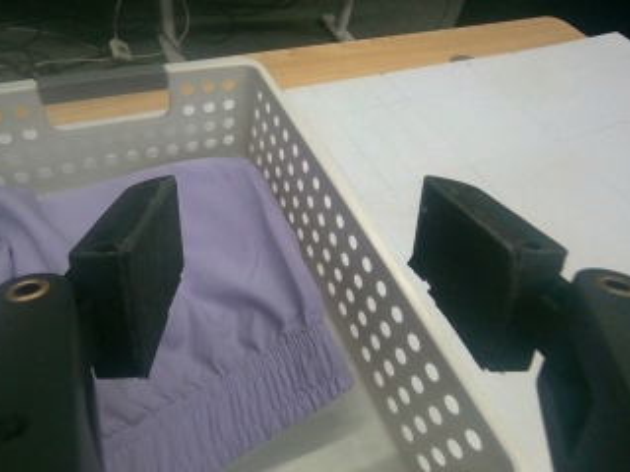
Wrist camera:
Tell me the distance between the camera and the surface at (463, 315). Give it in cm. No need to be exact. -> 10cm
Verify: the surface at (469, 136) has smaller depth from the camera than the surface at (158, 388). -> No
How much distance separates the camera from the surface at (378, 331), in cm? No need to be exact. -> 22cm
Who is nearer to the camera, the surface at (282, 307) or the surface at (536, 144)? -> The surface at (282, 307)
